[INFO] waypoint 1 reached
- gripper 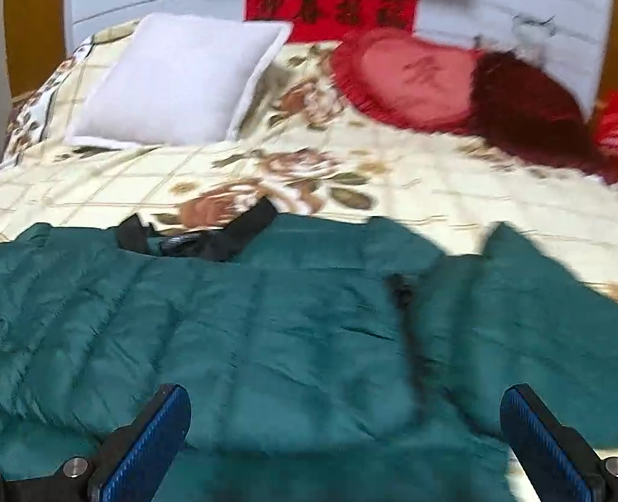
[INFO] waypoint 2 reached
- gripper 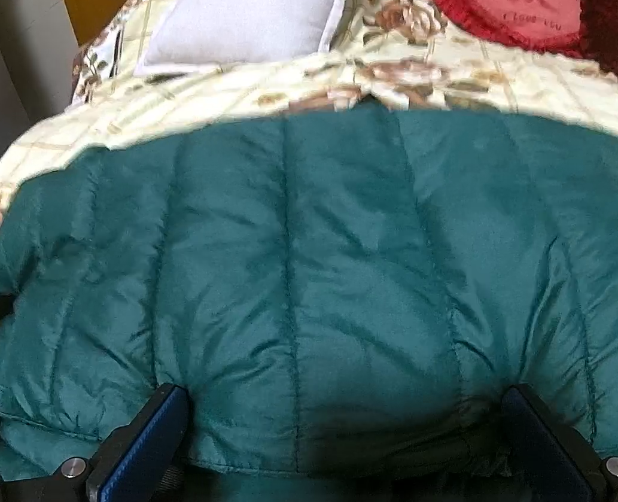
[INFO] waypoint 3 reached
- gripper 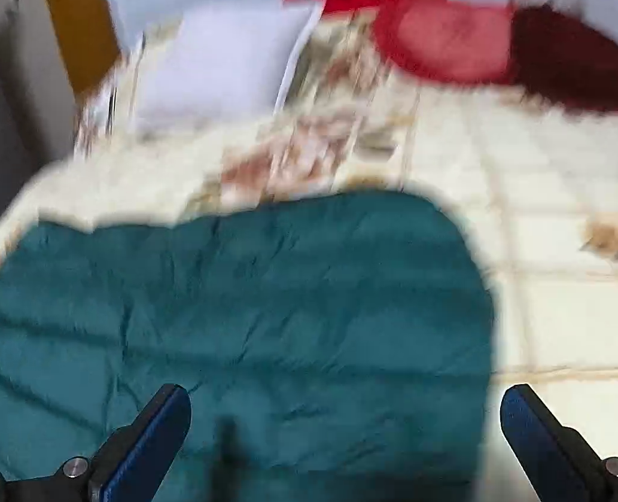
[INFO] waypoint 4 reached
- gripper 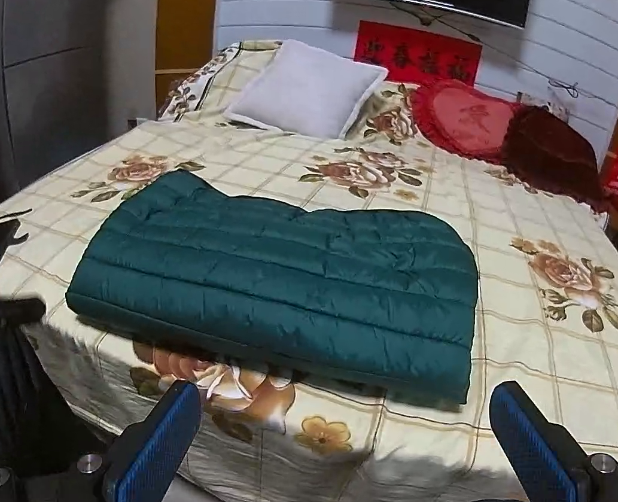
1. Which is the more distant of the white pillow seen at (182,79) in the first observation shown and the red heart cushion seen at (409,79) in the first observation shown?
The red heart cushion.
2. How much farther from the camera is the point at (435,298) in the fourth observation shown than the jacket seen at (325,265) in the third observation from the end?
235 mm.
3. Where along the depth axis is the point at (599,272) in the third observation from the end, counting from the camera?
99 mm.
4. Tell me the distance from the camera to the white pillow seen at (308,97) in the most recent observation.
1102 mm.
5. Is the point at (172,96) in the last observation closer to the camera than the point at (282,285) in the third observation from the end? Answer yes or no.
No.
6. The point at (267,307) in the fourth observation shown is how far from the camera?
332 mm.
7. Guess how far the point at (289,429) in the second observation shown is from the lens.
92 mm.
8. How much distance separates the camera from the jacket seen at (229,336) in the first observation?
213 mm.
